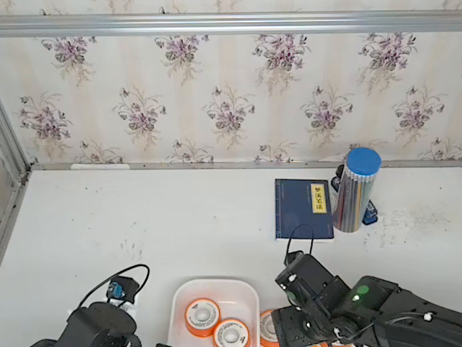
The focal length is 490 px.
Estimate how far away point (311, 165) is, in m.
1.279
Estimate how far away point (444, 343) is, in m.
0.519
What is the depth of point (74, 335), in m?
0.500
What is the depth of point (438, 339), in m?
0.524
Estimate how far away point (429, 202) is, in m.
1.162
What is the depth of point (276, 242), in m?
1.081
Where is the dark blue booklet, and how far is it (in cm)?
(302, 206), 114.0 cm
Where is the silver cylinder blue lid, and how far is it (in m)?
(352, 185), 0.987 m
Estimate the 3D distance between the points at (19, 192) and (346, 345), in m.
0.962
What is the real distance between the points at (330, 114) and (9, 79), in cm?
73.6
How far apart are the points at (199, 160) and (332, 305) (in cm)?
70.5
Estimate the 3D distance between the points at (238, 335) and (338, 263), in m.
0.300
